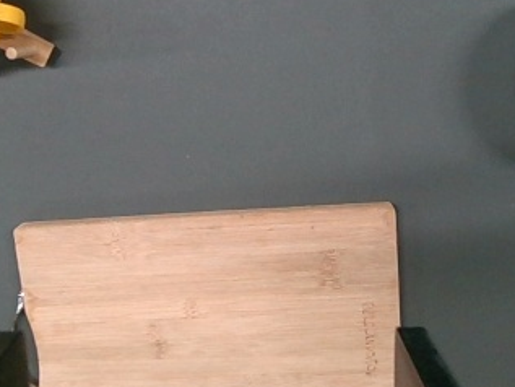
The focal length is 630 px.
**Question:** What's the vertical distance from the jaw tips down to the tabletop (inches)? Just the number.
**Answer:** 14.8

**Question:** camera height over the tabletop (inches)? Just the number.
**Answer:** 20.8

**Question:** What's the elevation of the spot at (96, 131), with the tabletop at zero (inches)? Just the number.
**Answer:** 0.0

